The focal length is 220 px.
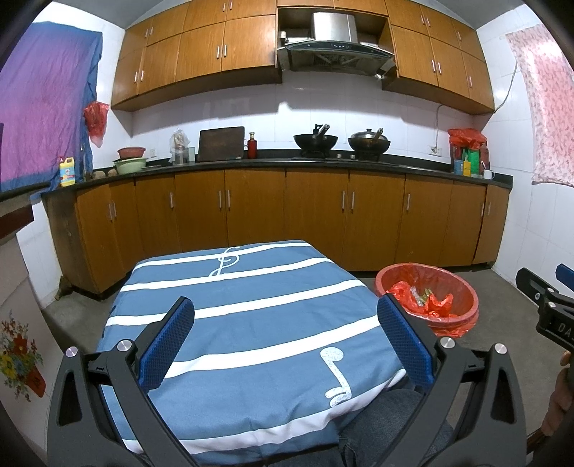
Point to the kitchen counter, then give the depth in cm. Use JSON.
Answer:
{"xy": [273, 163], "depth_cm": 126.0}

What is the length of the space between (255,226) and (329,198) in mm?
497

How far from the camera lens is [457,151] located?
148.7 centimetres

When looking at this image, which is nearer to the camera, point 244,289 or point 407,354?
point 407,354

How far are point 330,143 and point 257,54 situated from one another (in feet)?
2.873

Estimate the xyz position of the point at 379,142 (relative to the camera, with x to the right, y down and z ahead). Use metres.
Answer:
(0.632, -0.625, 1.330)

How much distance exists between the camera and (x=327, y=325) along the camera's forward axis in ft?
1.155

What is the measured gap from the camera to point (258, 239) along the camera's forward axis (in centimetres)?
142.3

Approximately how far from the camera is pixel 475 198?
1.197m

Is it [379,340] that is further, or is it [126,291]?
[126,291]

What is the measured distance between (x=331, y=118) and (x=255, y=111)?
650 mm

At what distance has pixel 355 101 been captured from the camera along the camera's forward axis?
1600mm

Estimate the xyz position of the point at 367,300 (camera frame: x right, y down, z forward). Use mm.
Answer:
(163, 136, 414)

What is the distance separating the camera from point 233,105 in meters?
1.684

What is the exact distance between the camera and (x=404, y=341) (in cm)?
7.7

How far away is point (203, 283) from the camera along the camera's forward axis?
0.482 metres

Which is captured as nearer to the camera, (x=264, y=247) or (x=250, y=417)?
(x=250, y=417)

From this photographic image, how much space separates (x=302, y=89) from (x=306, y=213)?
3.744 feet
